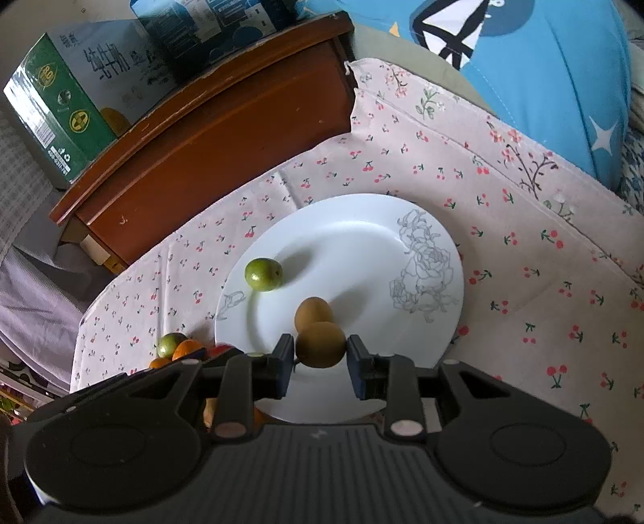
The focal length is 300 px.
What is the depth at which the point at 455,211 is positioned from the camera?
0.785 feet

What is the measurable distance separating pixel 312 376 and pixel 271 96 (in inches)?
12.49

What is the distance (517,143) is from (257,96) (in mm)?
294

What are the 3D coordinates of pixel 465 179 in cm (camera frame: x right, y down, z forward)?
(12.6, -7.8, 22.6)

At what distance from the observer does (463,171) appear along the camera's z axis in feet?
0.735

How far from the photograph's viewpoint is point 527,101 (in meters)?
0.118

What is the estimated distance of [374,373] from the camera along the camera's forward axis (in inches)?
3.71

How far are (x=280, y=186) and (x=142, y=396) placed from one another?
32.7 centimetres

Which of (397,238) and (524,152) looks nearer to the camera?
(524,152)

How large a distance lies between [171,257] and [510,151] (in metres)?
0.397

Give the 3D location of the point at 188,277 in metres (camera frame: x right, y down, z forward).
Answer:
(-0.153, 0.008, 0.332)

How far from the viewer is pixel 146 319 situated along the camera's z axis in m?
0.325

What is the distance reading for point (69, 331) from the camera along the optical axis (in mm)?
502

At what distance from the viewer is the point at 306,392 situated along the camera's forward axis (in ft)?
0.613

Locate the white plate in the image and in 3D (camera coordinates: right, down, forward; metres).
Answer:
(396,329), at (0.053, 0.040, 0.195)

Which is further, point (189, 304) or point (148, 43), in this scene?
point (148, 43)

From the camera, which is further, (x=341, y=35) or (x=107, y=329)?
(x=107, y=329)

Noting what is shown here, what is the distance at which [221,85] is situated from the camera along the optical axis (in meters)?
0.282
